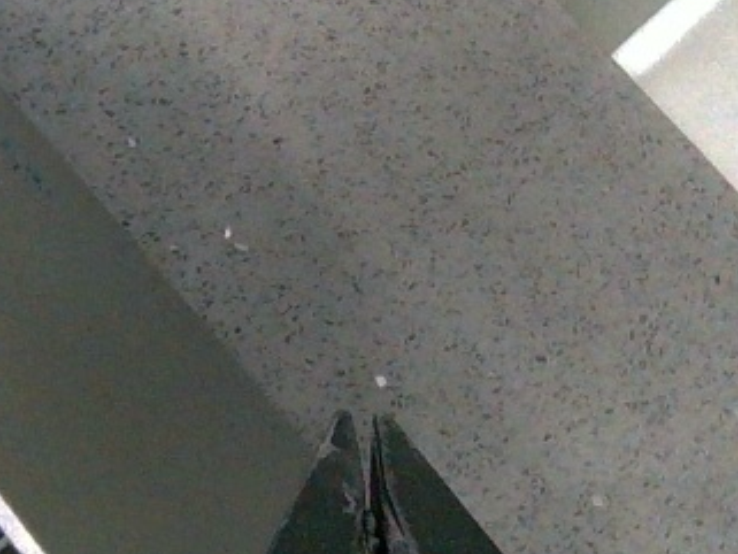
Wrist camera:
The point at column 350, row 458 has a depth from the camera of 9 cm.
The distance from the camera to the point at column 587, row 145 is 38 cm.
The camera sees the point at column 550, row 341 at a depth of 34 cm.
